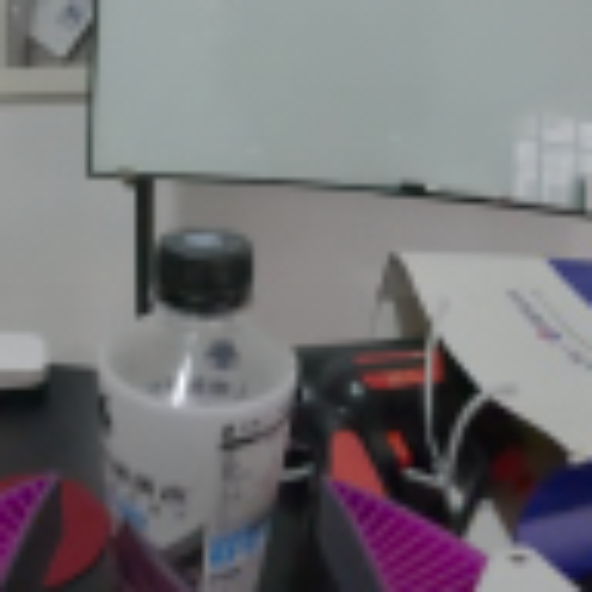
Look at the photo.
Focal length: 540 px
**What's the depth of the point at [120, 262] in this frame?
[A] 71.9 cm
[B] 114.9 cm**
B

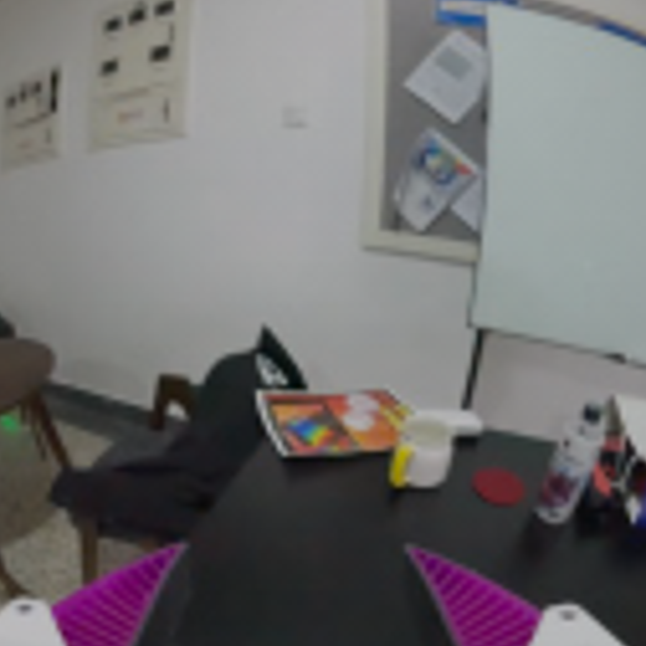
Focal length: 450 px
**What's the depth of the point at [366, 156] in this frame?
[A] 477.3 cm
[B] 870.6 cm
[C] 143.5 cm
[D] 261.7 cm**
C

